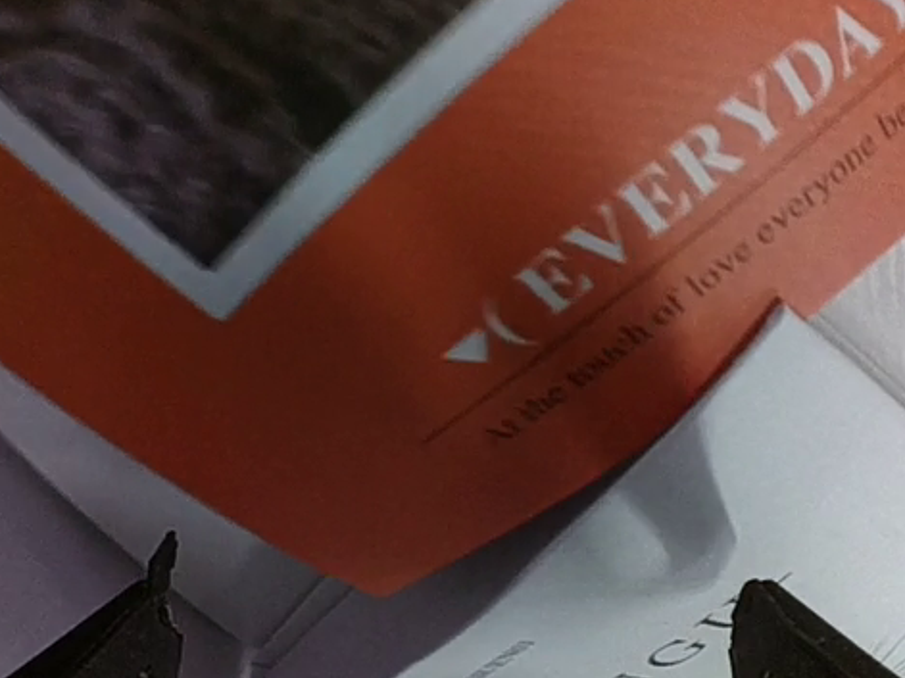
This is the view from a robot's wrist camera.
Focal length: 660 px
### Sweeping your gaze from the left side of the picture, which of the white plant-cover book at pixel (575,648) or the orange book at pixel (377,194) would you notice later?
the white plant-cover book

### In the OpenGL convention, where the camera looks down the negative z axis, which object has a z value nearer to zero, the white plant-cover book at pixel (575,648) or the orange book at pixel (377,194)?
the orange book

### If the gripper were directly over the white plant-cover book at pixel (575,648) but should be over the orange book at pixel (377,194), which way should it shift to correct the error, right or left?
left

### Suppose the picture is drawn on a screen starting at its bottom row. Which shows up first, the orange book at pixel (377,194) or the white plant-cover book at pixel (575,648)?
the white plant-cover book

